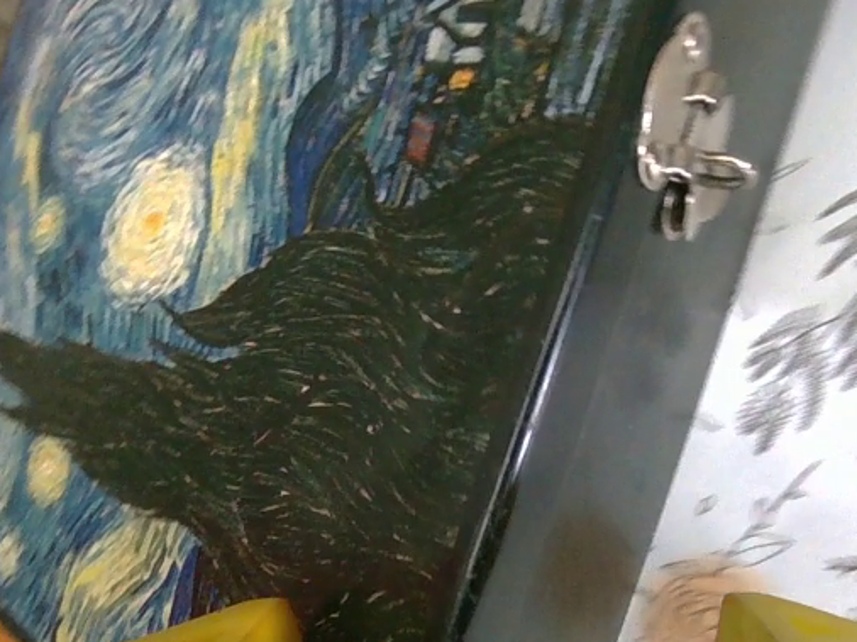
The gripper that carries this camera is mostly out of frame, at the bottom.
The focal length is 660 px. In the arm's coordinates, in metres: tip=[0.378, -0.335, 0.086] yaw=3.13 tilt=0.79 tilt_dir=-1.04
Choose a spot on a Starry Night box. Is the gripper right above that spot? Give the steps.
Starry Night box: at (287, 322)
Where the gripper would land: (508, 632)
Gap right in the image: about -0.030 m
Gap up in the image: about 0.047 m
Image right, in the arm's axes = (cos(yaw), sin(yaw)) = (cos(3.13), sin(3.13)) = (-1.000, 0.012)
Image up, in the arm's axes = (-sin(yaw), cos(yaw)) = (-0.012, -1.000)
Move = gap right * image right + gap up * image up = -0.030 * (-1.000, 0.012) + 0.047 * (-0.012, -1.000) = (0.029, -0.047) m
Goal = tip + move = (0.378, -0.335) + (0.029, -0.047) = (0.407, -0.382) m
Length of the move = sqrt(0.029^2 + (-0.047)^2) = 0.055 m
Lined up (within 0.02 m)? 0.055 >= 0.02, so no
